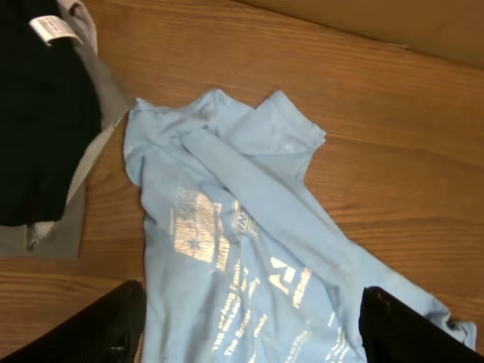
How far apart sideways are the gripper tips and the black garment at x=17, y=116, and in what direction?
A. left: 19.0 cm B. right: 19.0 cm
A. left: 19.0 cm
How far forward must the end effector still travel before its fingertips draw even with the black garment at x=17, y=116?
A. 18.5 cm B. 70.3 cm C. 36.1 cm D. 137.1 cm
A. 18.5 cm
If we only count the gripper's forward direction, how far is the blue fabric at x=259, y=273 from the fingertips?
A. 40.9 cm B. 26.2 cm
B. 26.2 cm
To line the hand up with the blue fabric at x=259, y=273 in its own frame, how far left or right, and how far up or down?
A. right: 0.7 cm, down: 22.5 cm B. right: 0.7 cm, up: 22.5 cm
A. right: 0.7 cm, down: 22.5 cm
